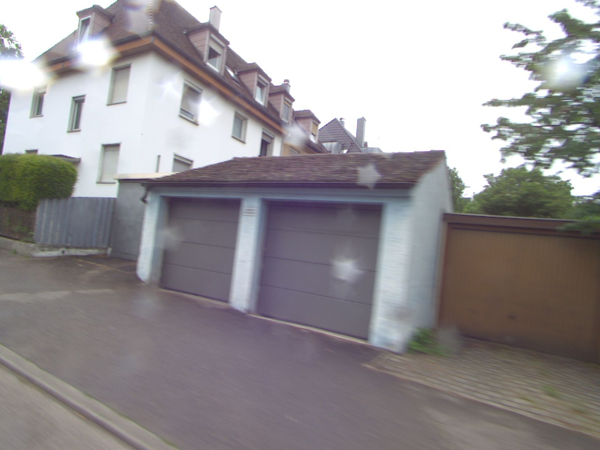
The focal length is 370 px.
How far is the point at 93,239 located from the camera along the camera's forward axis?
10193 millimetres

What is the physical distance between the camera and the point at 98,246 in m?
10.3

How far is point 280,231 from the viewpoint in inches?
279

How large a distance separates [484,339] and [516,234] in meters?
2.20

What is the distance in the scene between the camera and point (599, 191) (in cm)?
740

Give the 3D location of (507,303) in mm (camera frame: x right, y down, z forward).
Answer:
(4266, 1559, 7827)

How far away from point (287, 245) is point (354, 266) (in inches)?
53.6

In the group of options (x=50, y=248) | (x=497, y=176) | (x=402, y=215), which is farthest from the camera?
(x=497, y=176)

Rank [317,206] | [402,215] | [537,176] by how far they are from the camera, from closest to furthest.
[402,215], [317,206], [537,176]

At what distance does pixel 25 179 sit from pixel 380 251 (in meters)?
8.84

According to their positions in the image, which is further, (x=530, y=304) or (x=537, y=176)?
(x=537, y=176)

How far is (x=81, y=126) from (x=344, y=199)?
12824 millimetres

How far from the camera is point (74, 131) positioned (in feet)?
47.6

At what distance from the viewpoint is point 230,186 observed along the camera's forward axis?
279 inches

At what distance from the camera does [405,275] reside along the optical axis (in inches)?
223

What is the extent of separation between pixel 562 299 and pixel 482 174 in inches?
506

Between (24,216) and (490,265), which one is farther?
(24,216)

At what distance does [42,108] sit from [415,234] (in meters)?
18.4

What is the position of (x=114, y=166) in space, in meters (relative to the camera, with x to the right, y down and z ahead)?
(-6.86, -2.08, 13.38)

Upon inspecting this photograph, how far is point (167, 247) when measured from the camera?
331 inches

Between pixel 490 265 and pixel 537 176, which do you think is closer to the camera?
pixel 490 265

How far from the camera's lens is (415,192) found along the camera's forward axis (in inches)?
228

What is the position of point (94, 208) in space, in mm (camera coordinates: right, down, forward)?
(-5778, -456, 10118)
